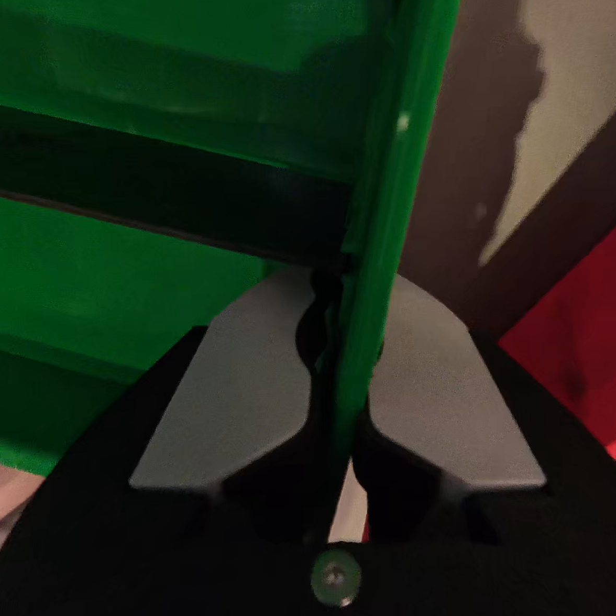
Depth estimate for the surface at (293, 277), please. 11.5 cm
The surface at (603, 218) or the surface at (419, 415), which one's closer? The surface at (419, 415)
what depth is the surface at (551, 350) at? 15.3 cm
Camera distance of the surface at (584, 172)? 15.3 cm
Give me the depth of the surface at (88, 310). 20.8 cm
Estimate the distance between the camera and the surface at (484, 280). 19.4 cm
